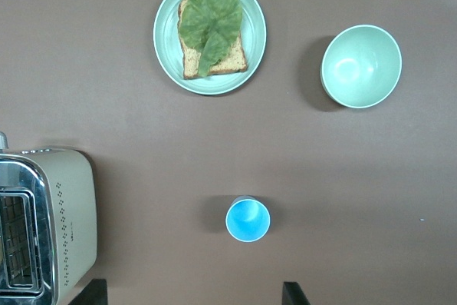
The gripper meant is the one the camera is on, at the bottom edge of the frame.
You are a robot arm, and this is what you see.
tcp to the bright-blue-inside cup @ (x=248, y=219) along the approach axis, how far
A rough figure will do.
Roughly 42 centimetres ahead of the tips.
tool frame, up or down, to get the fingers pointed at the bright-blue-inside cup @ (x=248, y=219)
Go down.
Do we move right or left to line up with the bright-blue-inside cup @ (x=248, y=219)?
Right.
